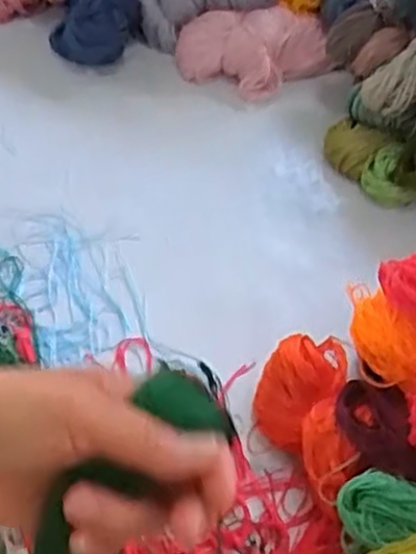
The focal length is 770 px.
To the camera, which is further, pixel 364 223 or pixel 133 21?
pixel 133 21

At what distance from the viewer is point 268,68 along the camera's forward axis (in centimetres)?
81.7

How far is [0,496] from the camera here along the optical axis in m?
0.302

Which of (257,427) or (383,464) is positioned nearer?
(383,464)

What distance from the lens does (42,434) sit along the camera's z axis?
0.283 meters

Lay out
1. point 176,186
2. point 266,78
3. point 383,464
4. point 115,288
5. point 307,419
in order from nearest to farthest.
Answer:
point 383,464, point 307,419, point 115,288, point 176,186, point 266,78

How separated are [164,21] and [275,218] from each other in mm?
301

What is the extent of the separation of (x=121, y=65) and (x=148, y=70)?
0.030 m

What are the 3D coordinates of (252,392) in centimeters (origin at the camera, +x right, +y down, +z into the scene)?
(3.5, 9.0, 60.0)

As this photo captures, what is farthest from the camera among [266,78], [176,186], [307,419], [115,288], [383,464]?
[266,78]

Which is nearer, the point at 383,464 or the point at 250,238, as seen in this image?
the point at 383,464

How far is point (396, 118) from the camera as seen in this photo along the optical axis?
723 mm

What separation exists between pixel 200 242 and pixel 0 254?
17.6 centimetres

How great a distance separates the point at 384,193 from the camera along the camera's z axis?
72.9cm

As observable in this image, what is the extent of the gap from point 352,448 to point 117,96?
1.652 ft

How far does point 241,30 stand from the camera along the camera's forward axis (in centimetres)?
81.3

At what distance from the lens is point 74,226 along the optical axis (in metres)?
0.713

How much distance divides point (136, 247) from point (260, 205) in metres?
0.122

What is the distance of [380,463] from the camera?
475 mm

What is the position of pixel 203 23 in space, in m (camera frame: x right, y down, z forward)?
(-0.004, -0.276, 0.843)

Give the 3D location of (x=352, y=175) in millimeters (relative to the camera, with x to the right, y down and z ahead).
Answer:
(142, -99, 746)

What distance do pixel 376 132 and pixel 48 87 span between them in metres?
0.357

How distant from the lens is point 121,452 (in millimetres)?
290
